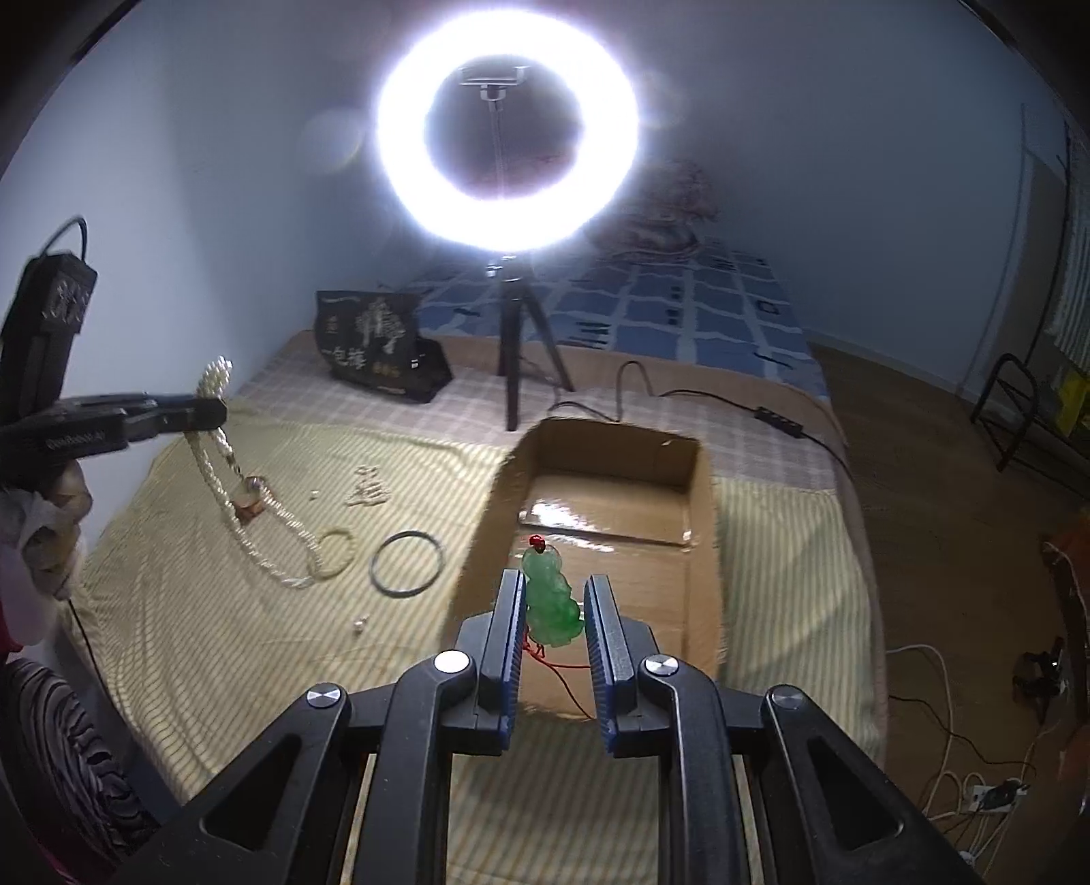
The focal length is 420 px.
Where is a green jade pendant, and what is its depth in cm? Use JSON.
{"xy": [552, 598], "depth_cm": 11.8}
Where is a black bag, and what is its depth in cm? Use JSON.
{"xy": [380, 355], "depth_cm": 52.5}
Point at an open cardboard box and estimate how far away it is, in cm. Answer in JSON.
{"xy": [702, 519], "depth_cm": 33.4}
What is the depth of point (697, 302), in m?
0.85
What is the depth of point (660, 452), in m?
0.39
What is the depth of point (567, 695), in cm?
26.8
